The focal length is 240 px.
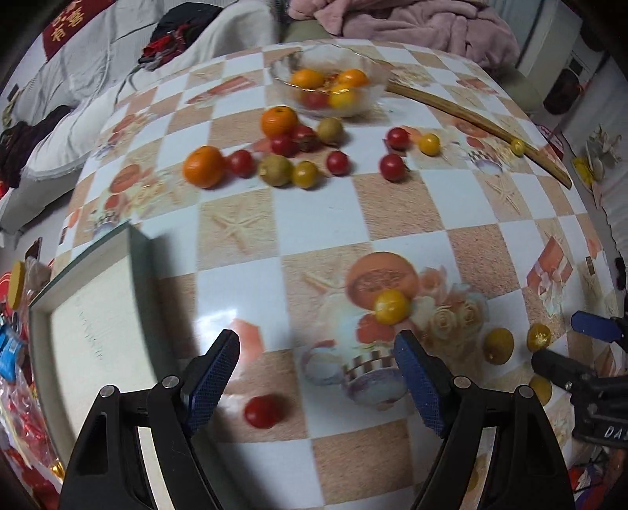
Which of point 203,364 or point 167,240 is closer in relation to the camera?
point 203,364

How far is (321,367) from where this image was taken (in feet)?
0.47

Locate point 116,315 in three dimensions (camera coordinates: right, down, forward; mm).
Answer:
(-171, 41, 152)

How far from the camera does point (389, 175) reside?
180 millimetres

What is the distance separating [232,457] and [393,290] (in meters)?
0.16

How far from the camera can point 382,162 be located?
7.03 inches

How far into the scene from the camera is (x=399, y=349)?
108 mm

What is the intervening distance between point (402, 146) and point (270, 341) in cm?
20.0

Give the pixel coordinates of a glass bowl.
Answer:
(376, 84)

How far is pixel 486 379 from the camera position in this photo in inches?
5.31

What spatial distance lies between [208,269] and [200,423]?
12.3cm

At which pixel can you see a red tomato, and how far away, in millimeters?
(262, 410), 121 millimeters

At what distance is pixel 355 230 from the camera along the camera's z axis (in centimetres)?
17.5

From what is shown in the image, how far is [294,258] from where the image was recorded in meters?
0.17

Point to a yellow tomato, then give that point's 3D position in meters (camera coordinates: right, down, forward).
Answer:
[391, 306], at (0.045, 0.023, 0.139)

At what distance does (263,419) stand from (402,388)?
91mm

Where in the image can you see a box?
(94, 310)

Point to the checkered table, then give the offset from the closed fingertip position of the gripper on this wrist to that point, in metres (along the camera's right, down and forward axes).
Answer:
(325, 204), offset (0.008, -0.084, 0.052)

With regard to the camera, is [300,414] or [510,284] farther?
[510,284]

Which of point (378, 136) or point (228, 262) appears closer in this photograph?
point (228, 262)

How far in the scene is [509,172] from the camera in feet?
0.65

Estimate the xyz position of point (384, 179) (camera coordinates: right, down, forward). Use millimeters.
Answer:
(58, -75, 191)
